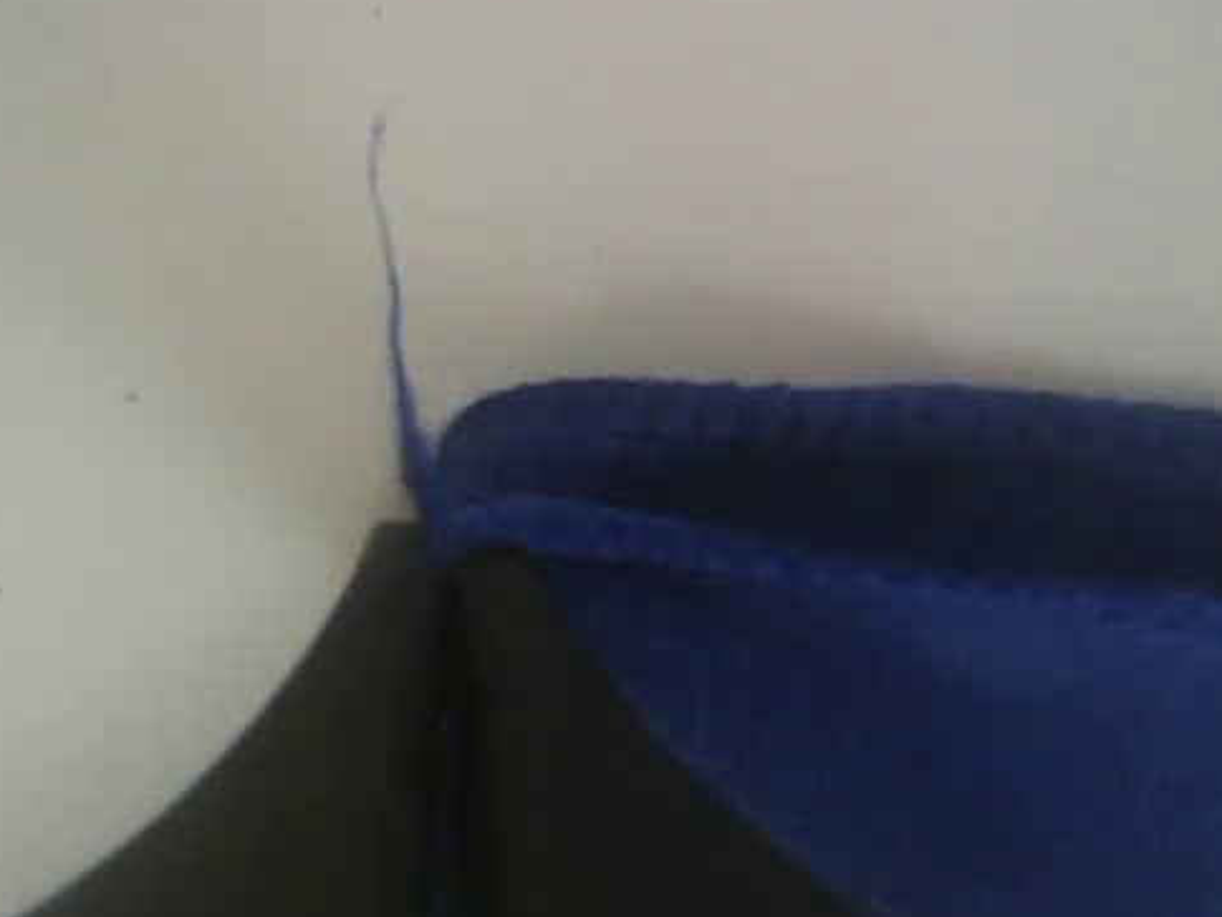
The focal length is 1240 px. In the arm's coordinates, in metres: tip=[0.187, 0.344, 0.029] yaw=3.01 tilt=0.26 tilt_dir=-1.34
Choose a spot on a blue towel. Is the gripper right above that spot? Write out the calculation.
Blue towel: at (902, 625)
Where the gripper would land: (453, 559)
Error right in the image ≈ 0.048 m
Error up in the image ≈ -0.002 m
Image right, in the arm's axes = (cos(yaw), sin(yaw)) = (cos(3.01), sin(3.01)) = (-0.991, 0.131)
Image up, in the arm's axes = (-sin(yaw), cos(yaw)) = (-0.131, -0.991)
Move = error right · image right + error up · image up = 0.048 · (-0.991, 0.131) + (-0.002) · (-0.131, -0.991) = (-0.047, 0.008) m
Target = tip + move = (0.187, 0.344) + (-0.047, 0.008) = (0.140, 0.352) m
Length of the move = √((-0.047)² + 0.008²) = 0.048 m
Lined up (within 0.02 m)? 0.048 ≥ 0.02, so no
